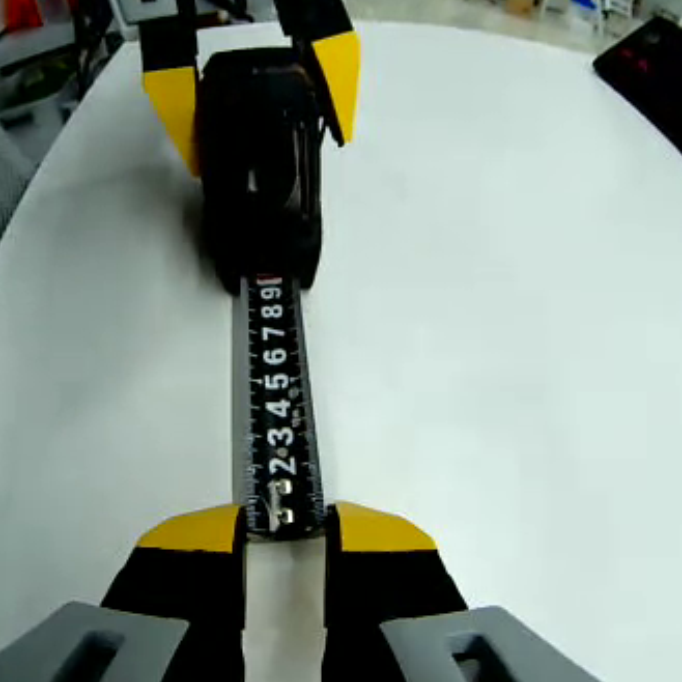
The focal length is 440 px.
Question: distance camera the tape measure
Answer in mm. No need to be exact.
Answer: 132

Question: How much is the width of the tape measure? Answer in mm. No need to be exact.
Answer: 22

